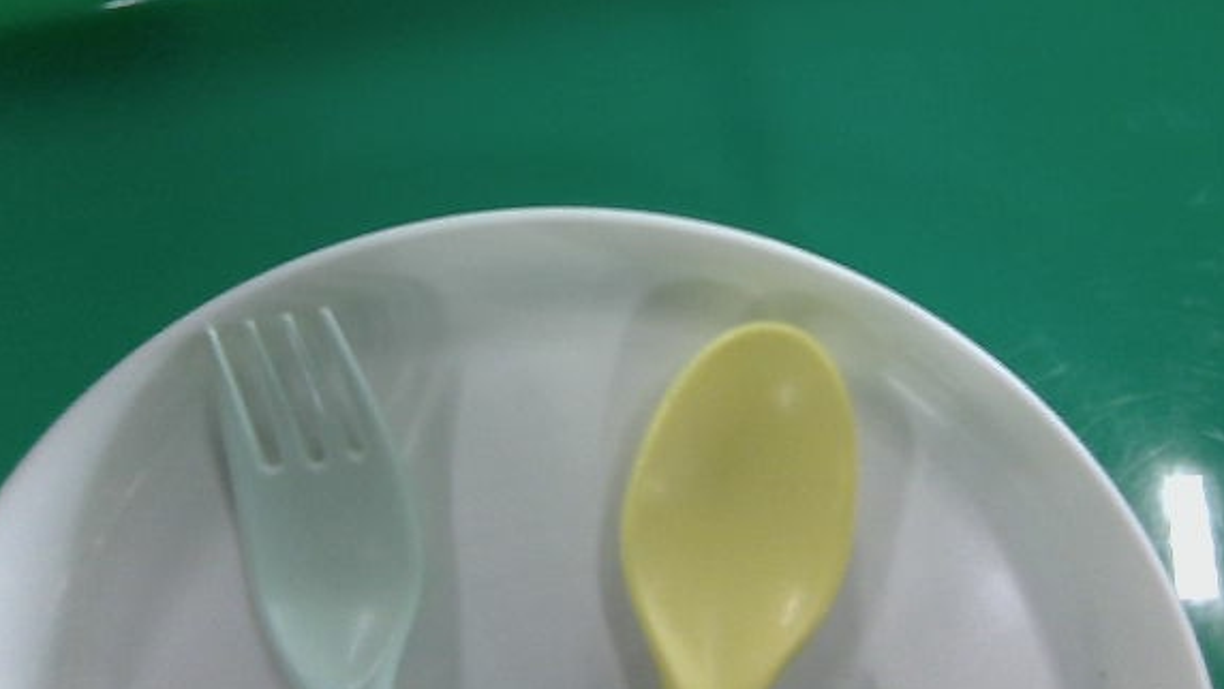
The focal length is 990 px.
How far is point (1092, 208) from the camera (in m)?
0.15
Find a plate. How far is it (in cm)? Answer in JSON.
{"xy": [518, 326], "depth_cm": 14.5}
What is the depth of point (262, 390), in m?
0.14
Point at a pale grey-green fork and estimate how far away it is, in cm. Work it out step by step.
Position in the image: (315, 540)
Edges: (240, 542), (414, 503)
Span in pixels = sqrt((414 - 240)**2 + (542 - 503)**2) = 178 px
Physical span ~ 2.5 cm
Distance = focal length * physical span / span in pixels = 990 * 2.5 / 178 = 13.9 cm
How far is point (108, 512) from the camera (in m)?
0.14
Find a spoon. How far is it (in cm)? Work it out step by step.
Position in the image: (739, 508)
Edges: (619, 526), (854, 526)
Span in pixels = 854 - 619 = 235 px
Physical span ~ 3.4 cm
Distance = focal length * physical span / span in pixels = 990 * 3.4 / 235 = 14.3 cm
